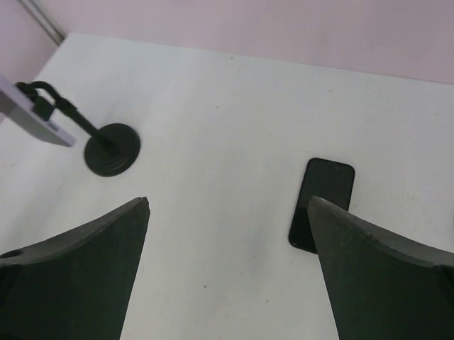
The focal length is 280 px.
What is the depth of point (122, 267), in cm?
11.4
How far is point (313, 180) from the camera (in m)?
0.444
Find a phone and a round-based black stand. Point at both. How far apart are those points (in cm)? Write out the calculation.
Phone: pixel (328, 180), depth ≈ 43.9 cm
Round-based black stand: pixel (108, 161), depth ≈ 51.6 cm
Difference across the image ≈ 38.6 cm
Depth difference = 51.6 - 43.9 = 7.7 cm
Distance = √(difference across the image² + depth difference²) = √(38.6² + 7.7²) = 39.4 cm
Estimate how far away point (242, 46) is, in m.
0.568
